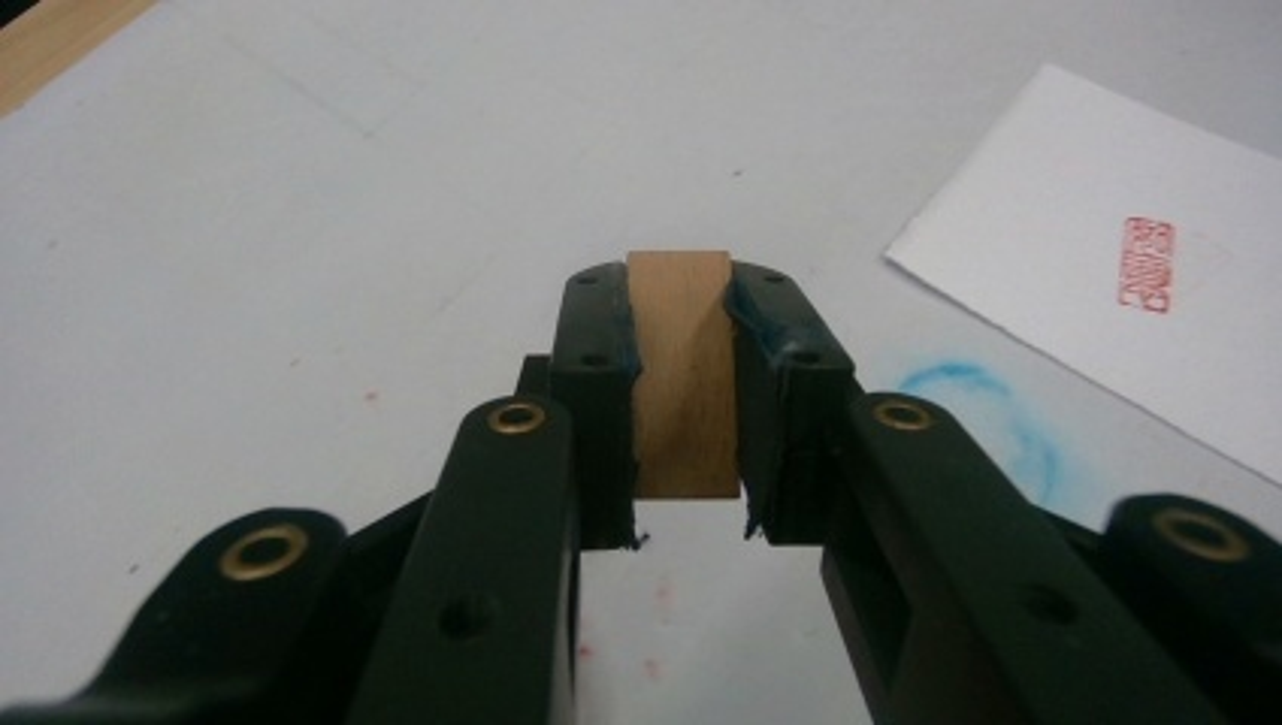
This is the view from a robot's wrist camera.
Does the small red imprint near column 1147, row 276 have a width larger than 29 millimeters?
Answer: nope
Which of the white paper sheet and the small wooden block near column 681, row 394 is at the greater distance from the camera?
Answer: the white paper sheet
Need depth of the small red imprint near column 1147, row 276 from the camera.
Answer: 194 millimeters
